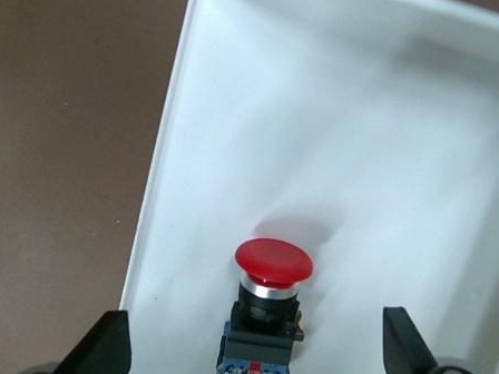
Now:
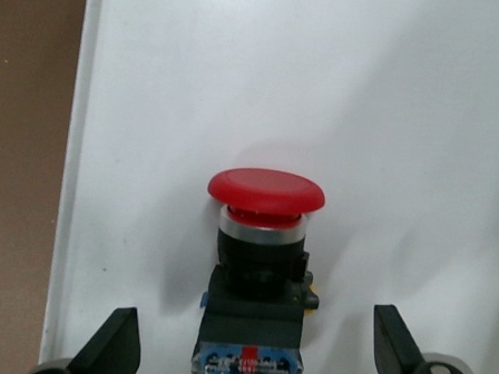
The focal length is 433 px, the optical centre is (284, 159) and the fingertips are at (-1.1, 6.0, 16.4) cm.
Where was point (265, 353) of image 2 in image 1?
[265, 367]
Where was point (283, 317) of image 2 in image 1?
[279, 346]
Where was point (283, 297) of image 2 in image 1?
[280, 330]
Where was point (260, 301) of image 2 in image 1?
[265, 334]
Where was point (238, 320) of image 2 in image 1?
[249, 345]
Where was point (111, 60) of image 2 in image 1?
[172, 158]
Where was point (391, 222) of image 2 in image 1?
[359, 282]
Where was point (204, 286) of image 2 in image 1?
[226, 316]
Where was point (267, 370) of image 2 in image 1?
out of view
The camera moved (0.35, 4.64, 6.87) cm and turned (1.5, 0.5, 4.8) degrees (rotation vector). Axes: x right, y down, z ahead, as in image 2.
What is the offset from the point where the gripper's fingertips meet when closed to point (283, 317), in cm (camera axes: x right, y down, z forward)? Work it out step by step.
Same point in image 1: (279, 346)
Lens distortion: small
With the camera's turn undone = (279, 346) rotated by (-1.5, -0.5, -4.8) degrees = (291, 360)
Shift in y = 360 − 317 = 43 px
Pixels from centre = 360 − 159 = 201 px
Depth = (focal length × move down − pixels from centre × move ahead) / shift = (433 × 4.64 − 201 × 6.87) / 43 = (2009.12 − 1380.87) / 43 = 628.25 / 43 = 14.6 cm
Right of the camera = (x − centre x) × depth / focal length = (283 − 284) × 14.6 / 433 = 0.0 cm
Down from the camera = (y − centre y) × depth / focal length = (317 − 159) × 14.6 / 433 = 5.3 cm
From the fingertips = (right, down, depth) − fingertips = (0.0, 5.3, 14.6) − (-1.1, 6.0, 16.4) = (1.1, -0.7, -1.8) cm
If I closed now, would that point be between the fingertips? yes
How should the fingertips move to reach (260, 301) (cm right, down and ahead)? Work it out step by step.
Same point in image 1: (265, 334)
Lens distortion: small
With the camera's turn undone = (265, 334) rotated by (-1.5, -0.5, -4.8) degrees = (276, 349)
Shift in y = 349 − 301 = 48 px
Pixels from centre = 349 − 159 = 190 px
Depth = (focal length × move down − pixels from centre × move ahead) / shift = (433 × 4.64 − 190 × 6.87) / 48 = (2009.12 − 1305.3) / 48 = 703.82 / 48 = 14.7 cm
Right of the camera = (x − centre x) × depth / focal length = (260 − 284) × 14.7 / 433 = -0.8 cm
Down from the camera = (y − centre y) × depth / focal length = (301 − 159) × 14.7 / 433 = 4.8 cm
From the fingertips = (right, down, depth) − fingertips = (-0.8, 4.8, 14.7) − (-1.1, 6.0, 16.4) = (0.3, -1.2, -1.7) cm
If I closed now, would that point be between the fingertips? maybe
